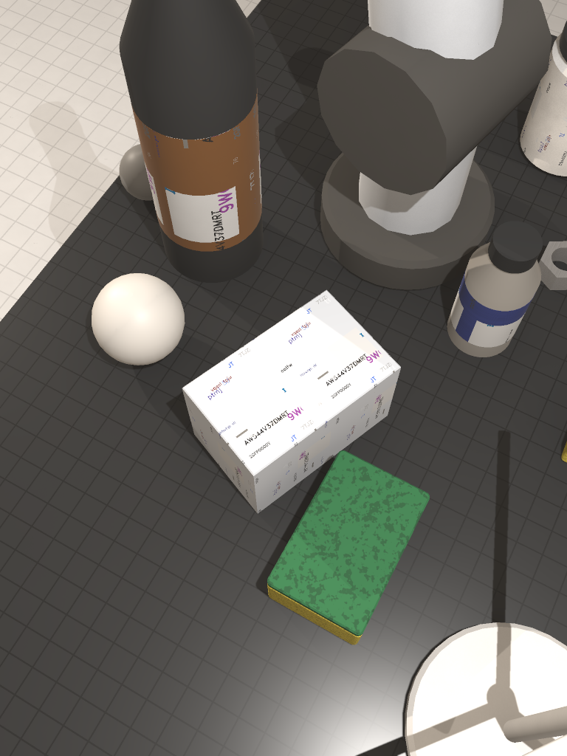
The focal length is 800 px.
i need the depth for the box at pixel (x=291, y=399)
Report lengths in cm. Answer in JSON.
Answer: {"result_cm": 47.2}
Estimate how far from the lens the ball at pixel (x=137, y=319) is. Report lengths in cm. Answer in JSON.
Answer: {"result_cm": 51.5}
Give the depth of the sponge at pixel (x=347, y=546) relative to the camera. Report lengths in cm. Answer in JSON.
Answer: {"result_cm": 46.7}
